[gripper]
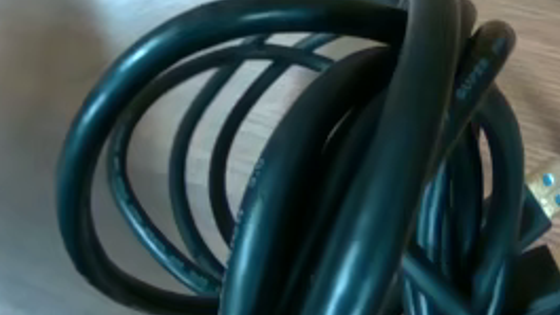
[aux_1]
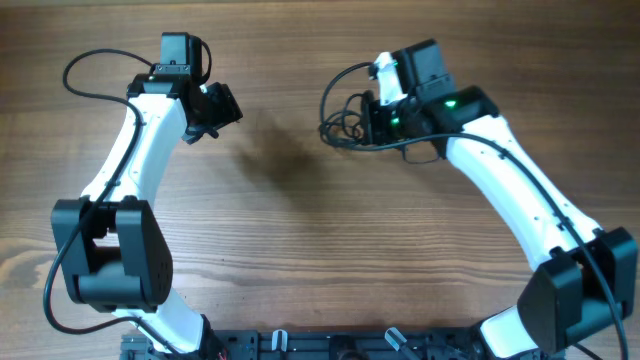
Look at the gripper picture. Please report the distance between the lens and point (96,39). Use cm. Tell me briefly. 28.9 centimeters or so.
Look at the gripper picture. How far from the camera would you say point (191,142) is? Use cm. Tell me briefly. Roughly 26.7 centimeters.
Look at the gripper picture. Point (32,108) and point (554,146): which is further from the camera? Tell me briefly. Point (32,108), I'd say.
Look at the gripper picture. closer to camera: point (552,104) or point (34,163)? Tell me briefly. Point (552,104), by the look of it.
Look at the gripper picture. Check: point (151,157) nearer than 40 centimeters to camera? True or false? true
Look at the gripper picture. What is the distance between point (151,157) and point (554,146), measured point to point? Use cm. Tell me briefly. Somewhere around 15.0 centimeters.
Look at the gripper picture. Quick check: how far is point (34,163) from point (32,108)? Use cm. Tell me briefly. Approximately 2.4 centimeters.
